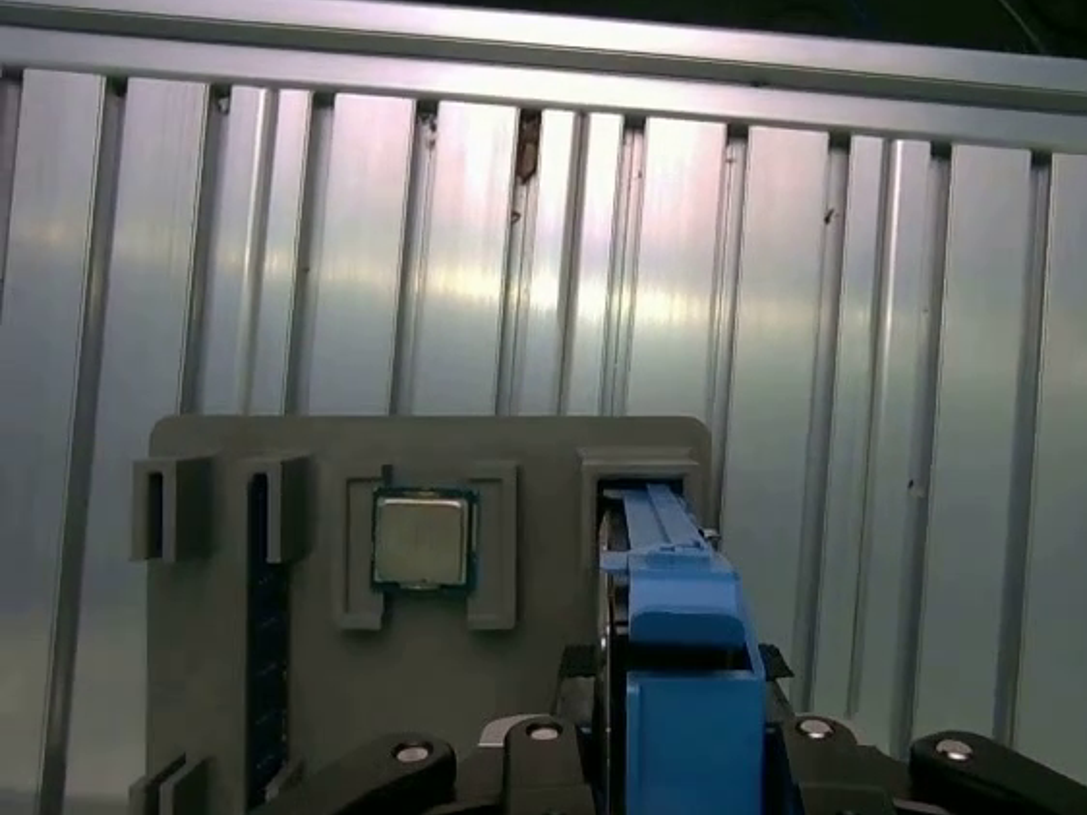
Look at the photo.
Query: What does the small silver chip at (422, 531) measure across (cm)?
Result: 3.3
